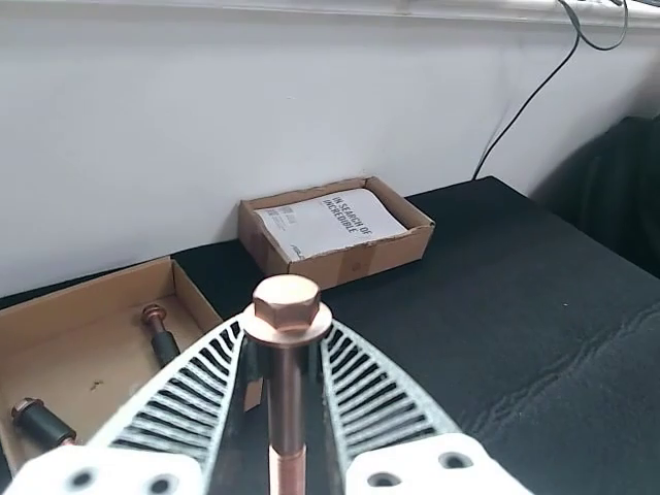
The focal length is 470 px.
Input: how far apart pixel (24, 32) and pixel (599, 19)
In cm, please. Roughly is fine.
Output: Roughly 66 centimeters.
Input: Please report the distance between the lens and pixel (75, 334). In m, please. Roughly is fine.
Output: About 0.37 meters from the camera.
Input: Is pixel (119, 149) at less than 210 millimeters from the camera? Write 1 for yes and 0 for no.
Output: 0
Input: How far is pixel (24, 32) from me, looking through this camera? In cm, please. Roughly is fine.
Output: Close to 31 centimeters.
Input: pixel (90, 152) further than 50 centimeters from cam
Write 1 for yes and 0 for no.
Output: 0
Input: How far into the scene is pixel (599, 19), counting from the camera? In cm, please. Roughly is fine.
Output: Approximately 61 centimeters.
